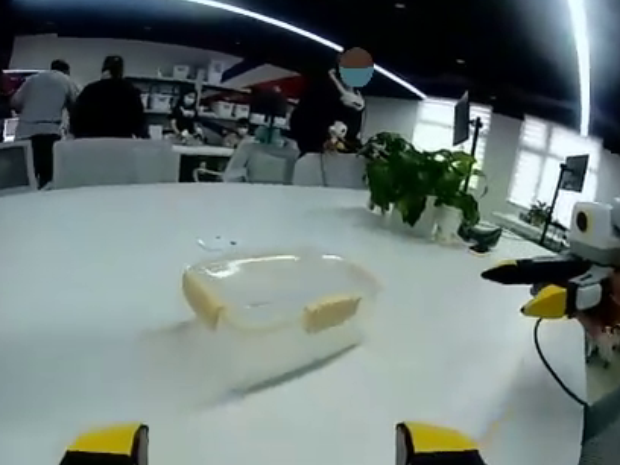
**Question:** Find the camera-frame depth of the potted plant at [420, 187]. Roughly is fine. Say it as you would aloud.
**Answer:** Eight hundred twenty-three millimetres

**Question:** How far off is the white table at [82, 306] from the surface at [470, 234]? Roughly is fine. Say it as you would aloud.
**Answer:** One thousand eighty-eight millimetres

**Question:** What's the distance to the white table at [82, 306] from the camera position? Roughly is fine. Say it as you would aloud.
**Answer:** Two hundred seventy-eight millimetres

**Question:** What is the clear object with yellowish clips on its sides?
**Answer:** It is a transparent food storage container.

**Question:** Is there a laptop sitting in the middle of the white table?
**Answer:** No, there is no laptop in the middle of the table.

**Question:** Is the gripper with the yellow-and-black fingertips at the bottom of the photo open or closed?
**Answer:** The gripper is open.

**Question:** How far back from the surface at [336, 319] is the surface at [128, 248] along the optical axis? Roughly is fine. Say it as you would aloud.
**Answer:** One hundred ninety millimetres

